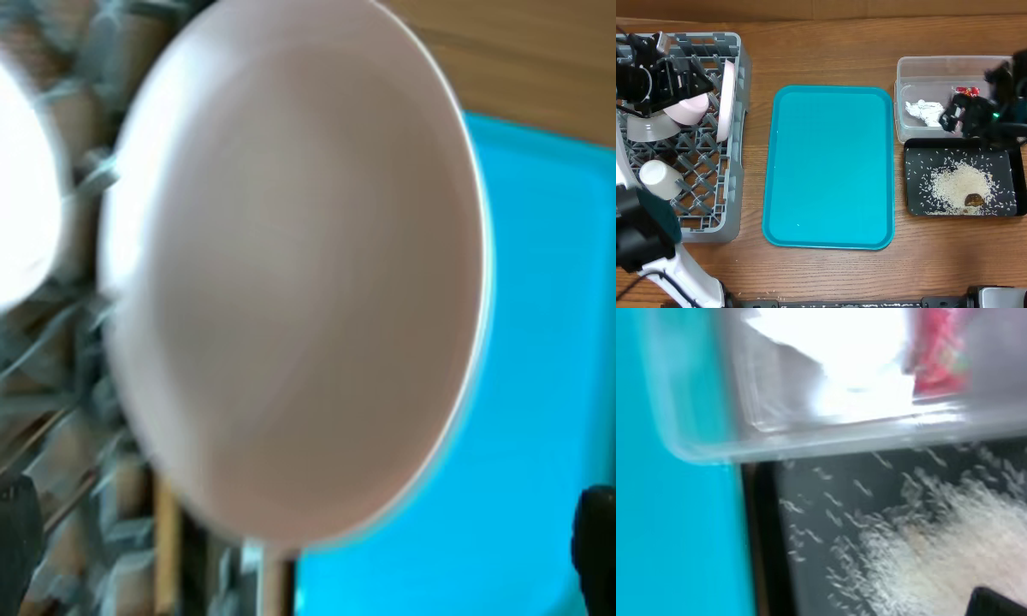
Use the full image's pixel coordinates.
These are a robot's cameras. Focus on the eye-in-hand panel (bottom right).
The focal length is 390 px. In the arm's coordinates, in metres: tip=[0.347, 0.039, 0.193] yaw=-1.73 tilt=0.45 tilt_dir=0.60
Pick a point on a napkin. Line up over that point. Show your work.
Napkin: pixel (834, 325)
Spot straight below the gripper: (863, 484)
Offset right in the image ~ -0.020 m
Offset up in the image ~ 0.108 m
Image right, in the arm's axes = (cos(yaw), sin(yaw)) = (cos(-1.73), sin(-1.73)) = (-0.159, -0.987)
Image up, in the arm's axes = (-sin(yaw), cos(yaw)) = (0.987, -0.159)
Move = offset right * image right + offset up * image up = -0.020 * (-0.159, -0.987) + 0.108 * (0.987, -0.159) = (0.110, 0.003) m
Goal = tip + move = (0.347, 0.039) + (0.110, 0.003) = (0.457, 0.042) m
Distance to move = sqrt(0.110**2 + 0.003**2) = 0.110 m
Lined up before moving (within 0.02 m)? 0.110 >= 0.02, so no
